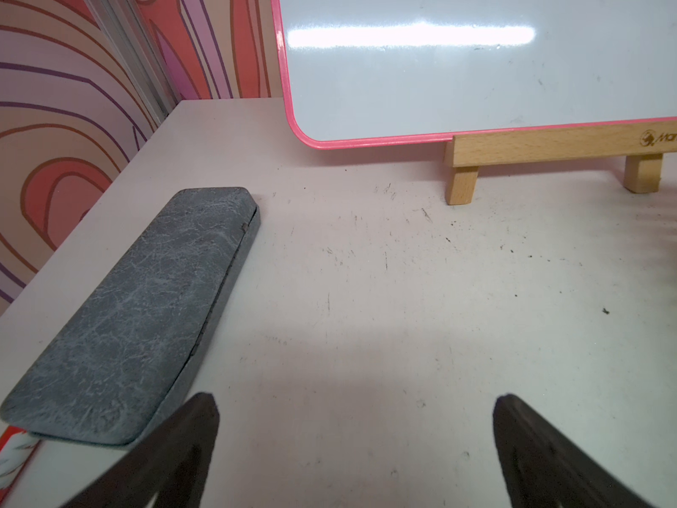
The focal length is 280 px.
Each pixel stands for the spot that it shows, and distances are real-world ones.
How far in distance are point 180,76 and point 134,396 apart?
16.55 inches

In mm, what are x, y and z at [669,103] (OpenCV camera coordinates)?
(243, -104, 190)

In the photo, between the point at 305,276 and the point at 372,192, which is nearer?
the point at 305,276

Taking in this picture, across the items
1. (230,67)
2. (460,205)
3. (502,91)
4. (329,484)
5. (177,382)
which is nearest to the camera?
(329,484)

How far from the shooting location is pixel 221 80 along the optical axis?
0.411m

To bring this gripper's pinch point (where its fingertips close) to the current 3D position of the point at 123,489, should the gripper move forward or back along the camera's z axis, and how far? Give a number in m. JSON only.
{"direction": "back", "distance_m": 0.032}

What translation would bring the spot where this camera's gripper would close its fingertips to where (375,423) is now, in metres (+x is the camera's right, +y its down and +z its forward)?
(0.013, 0.035, 0.054)

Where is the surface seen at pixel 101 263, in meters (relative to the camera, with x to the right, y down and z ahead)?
(-0.187, 0.007, 0.237)

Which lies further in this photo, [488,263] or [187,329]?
[488,263]

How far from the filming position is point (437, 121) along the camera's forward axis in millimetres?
205

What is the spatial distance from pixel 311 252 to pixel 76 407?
14.6 cm

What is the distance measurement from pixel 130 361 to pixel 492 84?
274mm

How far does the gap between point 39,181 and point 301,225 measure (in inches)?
10.20

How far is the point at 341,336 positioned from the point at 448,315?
7.0 centimetres

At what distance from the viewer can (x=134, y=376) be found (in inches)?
5.73

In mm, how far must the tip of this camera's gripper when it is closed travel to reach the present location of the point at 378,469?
66

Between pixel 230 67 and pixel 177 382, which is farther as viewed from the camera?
pixel 230 67

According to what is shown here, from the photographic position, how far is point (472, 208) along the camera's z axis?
23.2cm

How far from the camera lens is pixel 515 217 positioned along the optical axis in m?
0.222

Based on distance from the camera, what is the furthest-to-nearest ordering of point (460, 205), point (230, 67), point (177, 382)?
point (230, 67), point (460, 205), point (177, 382)

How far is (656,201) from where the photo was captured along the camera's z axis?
0.218 meters

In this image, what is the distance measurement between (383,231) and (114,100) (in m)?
0.373

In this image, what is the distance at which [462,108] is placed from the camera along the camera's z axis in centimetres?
20.1

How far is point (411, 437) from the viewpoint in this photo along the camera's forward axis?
0.473 ft

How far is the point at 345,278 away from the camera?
0.205 metres

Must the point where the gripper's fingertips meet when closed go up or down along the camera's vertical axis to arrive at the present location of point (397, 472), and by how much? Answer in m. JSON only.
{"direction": "down", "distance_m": 0.050}

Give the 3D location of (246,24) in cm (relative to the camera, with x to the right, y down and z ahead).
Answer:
(-11.5, -27.0, 36.0)
